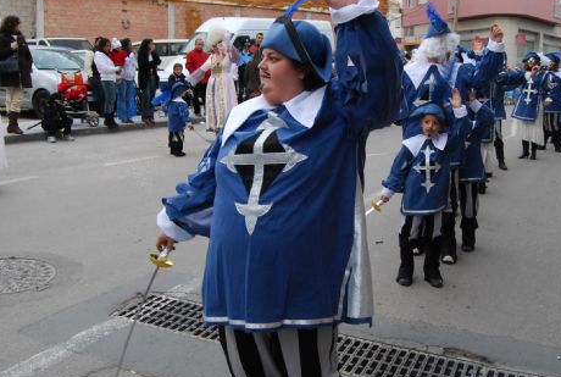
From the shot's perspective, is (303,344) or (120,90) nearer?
(303,344)

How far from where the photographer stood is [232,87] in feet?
43.3

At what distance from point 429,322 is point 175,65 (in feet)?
29.5

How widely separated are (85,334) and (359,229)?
2463 millimetres

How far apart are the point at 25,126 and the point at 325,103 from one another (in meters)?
12.7

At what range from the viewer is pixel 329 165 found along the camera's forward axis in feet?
7.72

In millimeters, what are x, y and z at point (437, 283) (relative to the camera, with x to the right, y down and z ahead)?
(1301, 790, 5358)

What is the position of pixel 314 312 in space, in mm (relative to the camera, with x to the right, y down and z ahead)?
(121, 445, 2334)

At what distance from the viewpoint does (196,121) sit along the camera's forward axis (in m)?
17.7

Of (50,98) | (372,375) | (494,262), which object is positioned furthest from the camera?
(50,98)

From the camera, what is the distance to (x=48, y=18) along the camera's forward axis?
2751 centimetres

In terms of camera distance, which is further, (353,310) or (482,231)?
(482,231)

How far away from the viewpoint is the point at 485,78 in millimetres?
6440

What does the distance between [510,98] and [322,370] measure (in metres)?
30.7

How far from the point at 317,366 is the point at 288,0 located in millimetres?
33866

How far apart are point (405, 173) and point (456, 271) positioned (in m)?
1.13

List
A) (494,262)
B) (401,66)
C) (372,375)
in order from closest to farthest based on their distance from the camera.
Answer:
(401,66), (372,375), (494,262)

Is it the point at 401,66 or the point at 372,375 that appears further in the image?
the point at 372,375

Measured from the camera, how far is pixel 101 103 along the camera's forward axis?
49.7 feet

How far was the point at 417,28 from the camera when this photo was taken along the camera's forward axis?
50943 millimetres

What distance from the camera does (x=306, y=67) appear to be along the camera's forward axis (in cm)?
237

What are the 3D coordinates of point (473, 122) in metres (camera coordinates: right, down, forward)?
(2.14, -0.73, 7.08)

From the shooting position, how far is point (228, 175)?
2.46 metres
